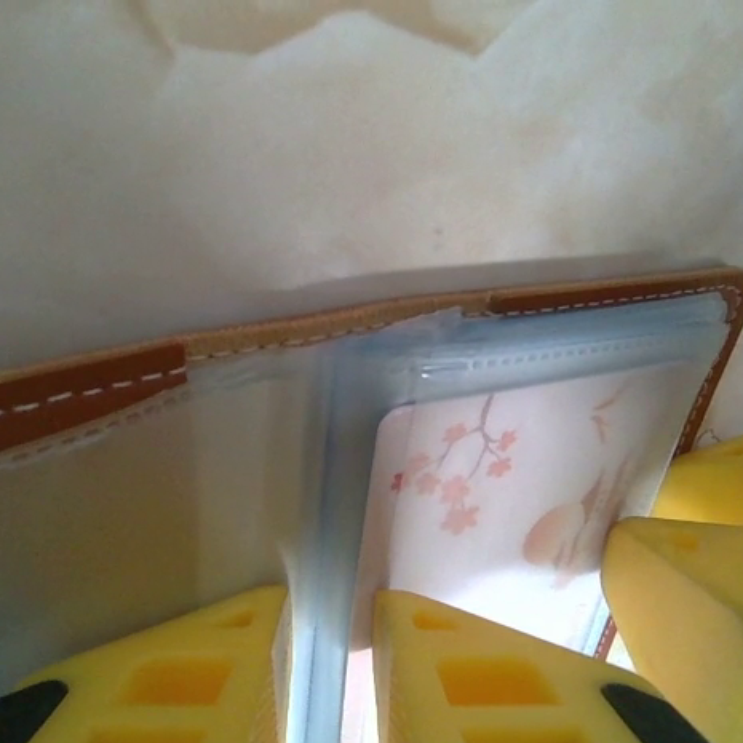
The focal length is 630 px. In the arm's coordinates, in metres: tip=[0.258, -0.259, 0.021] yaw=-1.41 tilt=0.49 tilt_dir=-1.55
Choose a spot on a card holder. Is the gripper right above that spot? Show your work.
Card holder: at (24, 518)
Spot straight below the gripper: (333, 618)
Gap right in the image ≈ -0.037 m
Gap up in the image ≈ 0.029 m
Image right, in the arm's axes = (cos(yaw), sin(yaw)) = (cos(-1.41), sin(-1.41)) = (0.160, -0.987)
Image up, in the arm's axes = (-sin(yaw), cos(yaw)) = (0.987, 0.160)
Move = gap right × image right + gap up × image up = -0.037 × (0.160, -0.987) + 0.029 × (0.987, 0.160) = (0.023, 0.041) m
Target = tip + move = (0.258, -0.259) + (0.023, 0.041) = (0.281, -0.218) m
Distance to move = √(0.023² + 0.041²) = 0.047 m
Lined up (within 0.02 m)? 0.047 ≥ 0.02, so no
